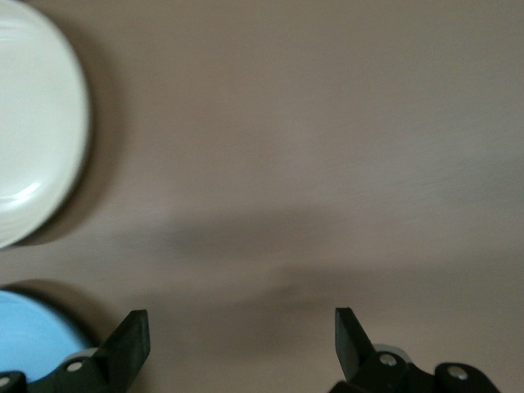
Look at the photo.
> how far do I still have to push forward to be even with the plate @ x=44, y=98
around 10.0 cm
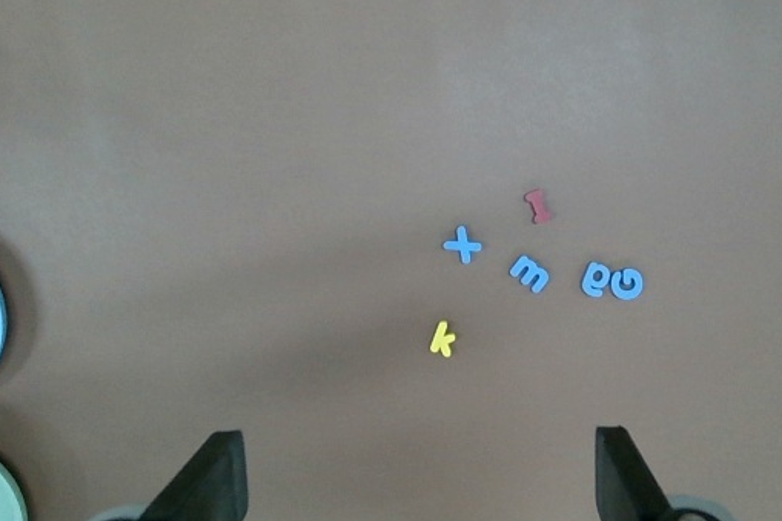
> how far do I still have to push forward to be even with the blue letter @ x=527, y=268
around 42.6 cm
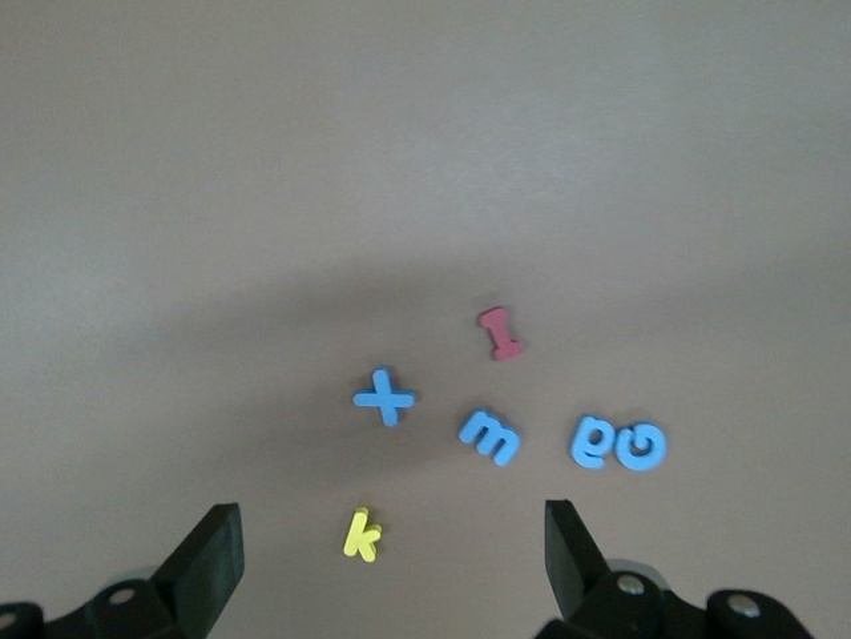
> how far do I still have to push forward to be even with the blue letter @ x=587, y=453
around 16.3 cm
